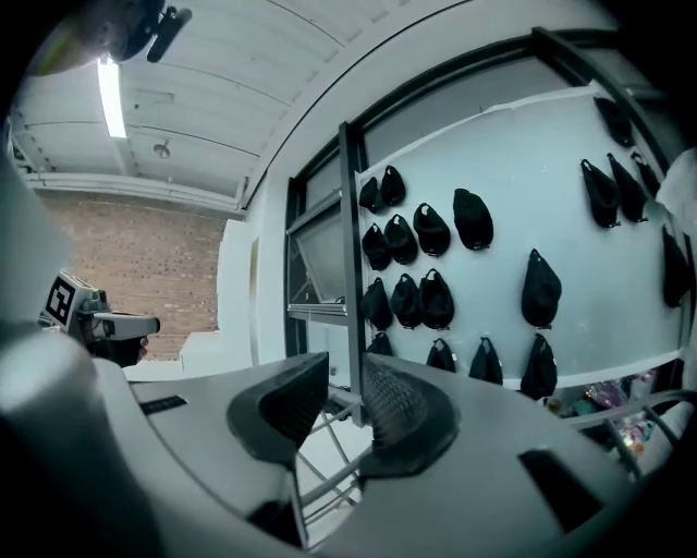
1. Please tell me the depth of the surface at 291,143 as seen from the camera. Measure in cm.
131.8 centimetres
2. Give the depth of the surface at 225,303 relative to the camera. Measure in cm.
122.8 centimetres
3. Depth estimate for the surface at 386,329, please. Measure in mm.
864 millimetres
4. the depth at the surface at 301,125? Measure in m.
1.162 metres
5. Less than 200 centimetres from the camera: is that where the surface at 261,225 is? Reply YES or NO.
YES
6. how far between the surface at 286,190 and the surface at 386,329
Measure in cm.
182.6 centimetres
